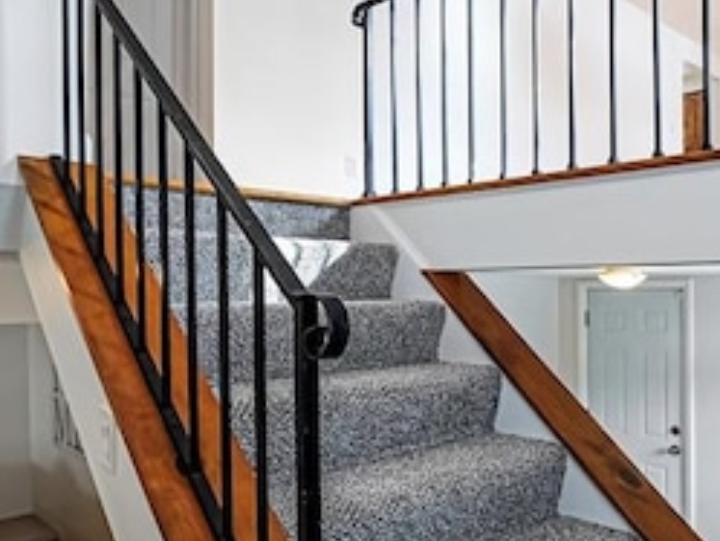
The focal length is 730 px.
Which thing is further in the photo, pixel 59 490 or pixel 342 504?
pixel 59 490

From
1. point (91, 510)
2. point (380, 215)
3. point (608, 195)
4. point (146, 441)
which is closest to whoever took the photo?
point (146, 441)

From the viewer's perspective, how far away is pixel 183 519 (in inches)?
55.9

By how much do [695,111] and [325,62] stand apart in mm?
4598

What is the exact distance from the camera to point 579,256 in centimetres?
204

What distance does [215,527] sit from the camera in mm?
1414

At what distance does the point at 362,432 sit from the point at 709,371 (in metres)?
3.15

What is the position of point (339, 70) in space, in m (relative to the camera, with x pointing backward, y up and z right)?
(-3.86, 0.96, -0.05)

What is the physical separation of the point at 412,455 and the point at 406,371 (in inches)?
13.6

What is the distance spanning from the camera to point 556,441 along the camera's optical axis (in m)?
2.08

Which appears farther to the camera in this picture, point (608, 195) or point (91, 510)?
point (91, 510)

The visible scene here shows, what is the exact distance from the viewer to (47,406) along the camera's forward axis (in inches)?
182

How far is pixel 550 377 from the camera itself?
7.40ft

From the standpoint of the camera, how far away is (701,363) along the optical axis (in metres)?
4.26

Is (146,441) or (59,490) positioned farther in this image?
(59,490)

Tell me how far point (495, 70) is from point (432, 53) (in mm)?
476

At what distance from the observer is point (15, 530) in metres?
4.40

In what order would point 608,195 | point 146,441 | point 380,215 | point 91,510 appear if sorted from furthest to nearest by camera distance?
point 91,510, point 380,215, point 608,195, point 146,441

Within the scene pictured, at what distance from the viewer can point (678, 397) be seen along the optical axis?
4.31 meters

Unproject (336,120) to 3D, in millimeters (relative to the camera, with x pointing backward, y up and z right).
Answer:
(-3834, 720, -62)

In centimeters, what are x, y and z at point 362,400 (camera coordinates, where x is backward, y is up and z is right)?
(-198, -36, 3)

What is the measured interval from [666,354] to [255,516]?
12.1 ft

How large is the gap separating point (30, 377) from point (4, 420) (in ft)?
0.95
